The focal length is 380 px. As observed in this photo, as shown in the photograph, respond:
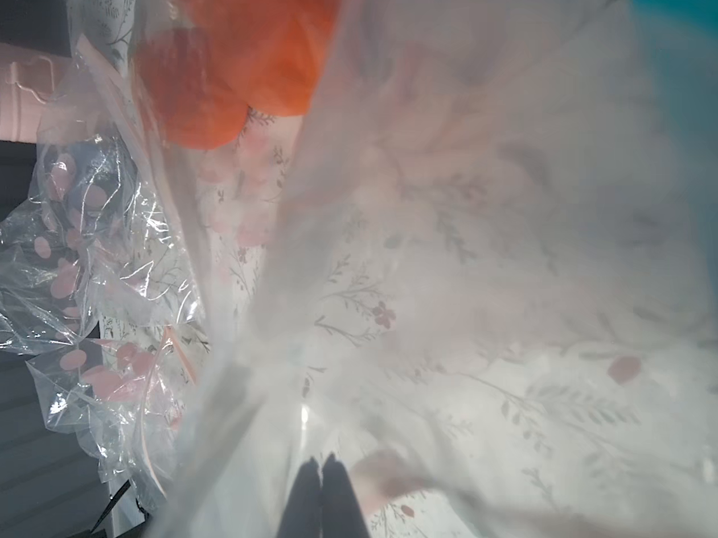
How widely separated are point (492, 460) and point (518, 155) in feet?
0.405

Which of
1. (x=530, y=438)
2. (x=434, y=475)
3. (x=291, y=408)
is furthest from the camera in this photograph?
(x=291, y=408)

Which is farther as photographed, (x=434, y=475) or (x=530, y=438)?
(x=434, y=475)

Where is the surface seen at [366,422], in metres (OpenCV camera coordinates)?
(0.003, 0.083, 0.224)

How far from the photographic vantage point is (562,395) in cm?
15.6

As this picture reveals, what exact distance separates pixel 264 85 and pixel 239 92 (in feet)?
0.061

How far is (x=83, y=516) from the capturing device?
58.8cm

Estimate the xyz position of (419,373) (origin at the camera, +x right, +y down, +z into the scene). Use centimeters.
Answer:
(2.9, 4.9, 19.7)

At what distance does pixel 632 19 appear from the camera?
0.131 m

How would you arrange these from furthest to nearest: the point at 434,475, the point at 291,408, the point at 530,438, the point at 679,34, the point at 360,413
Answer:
1. the point at 291,408
2. the point at 360,413
3. the point at 434,475
4. the point at 530,438
5. the point at 679,34

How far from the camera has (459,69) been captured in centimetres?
16.7

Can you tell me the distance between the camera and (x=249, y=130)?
261mm

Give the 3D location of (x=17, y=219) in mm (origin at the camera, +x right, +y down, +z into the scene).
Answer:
(-371, -50, 382)

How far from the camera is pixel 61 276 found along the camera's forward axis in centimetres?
38.5

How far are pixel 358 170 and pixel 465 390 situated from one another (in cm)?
11.6

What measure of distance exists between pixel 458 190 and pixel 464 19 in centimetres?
6.6

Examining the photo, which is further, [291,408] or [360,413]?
[291,408]

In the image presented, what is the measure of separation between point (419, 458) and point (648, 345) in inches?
4.50

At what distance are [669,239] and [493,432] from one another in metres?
0.096

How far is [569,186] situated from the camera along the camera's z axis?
0.147m

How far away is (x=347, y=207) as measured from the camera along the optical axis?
0.708ft

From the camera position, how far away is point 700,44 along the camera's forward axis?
122 mm
